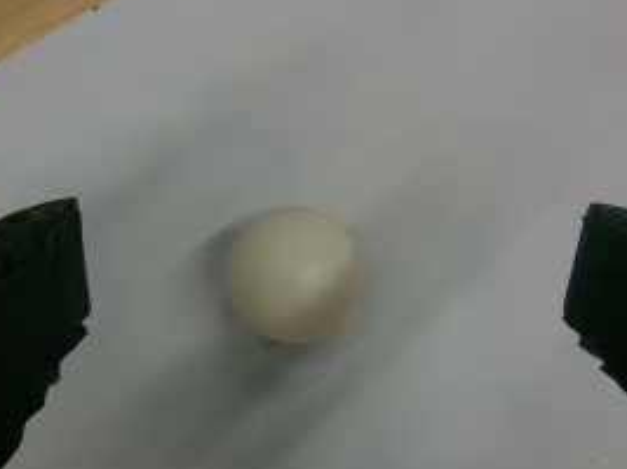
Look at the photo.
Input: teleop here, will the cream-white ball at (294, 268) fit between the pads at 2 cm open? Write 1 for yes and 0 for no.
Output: 0
